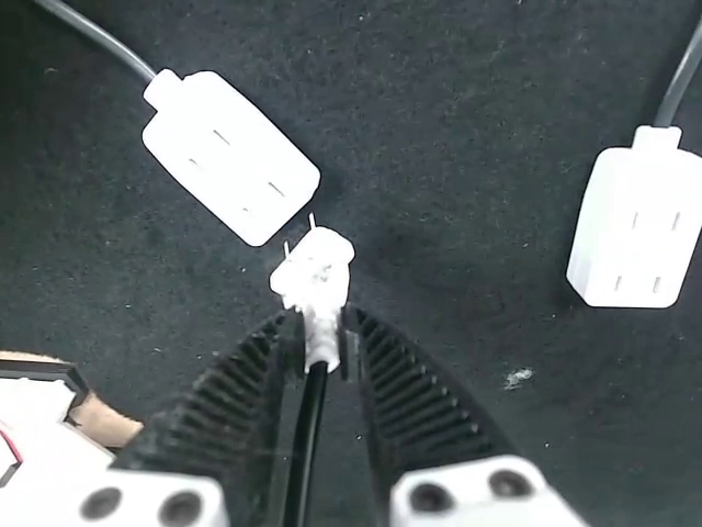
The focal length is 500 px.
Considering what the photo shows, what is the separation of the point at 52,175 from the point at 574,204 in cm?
17.6

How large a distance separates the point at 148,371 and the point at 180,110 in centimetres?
11.3

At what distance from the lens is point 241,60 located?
0.151 metres

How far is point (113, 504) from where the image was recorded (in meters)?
0.073

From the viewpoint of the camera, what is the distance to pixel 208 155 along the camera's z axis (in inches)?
5.73

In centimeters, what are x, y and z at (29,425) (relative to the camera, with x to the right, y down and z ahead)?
(-13.5, 7.2, 21.3)

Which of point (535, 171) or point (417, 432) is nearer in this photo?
point (417, 432)

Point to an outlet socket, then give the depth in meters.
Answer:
[231, 171], 0.147 meters

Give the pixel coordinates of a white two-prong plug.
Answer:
(316,273)

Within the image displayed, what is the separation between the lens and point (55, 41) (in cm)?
15.0

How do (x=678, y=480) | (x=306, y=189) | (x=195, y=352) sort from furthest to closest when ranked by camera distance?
(x=678, y=480) → (x=195, y=352) → (x=306, y=189)

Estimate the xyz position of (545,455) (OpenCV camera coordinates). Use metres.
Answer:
(0.087, 0.086, 0.218)

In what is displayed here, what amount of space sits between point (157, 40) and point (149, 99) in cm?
1.8

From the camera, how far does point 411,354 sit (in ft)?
0.361

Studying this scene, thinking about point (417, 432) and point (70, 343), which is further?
point (70, 343)

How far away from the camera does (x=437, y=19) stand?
5.65 inches

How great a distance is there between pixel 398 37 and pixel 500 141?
0.045 m

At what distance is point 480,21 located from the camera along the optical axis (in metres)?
0.143

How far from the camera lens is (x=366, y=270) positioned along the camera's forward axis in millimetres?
180
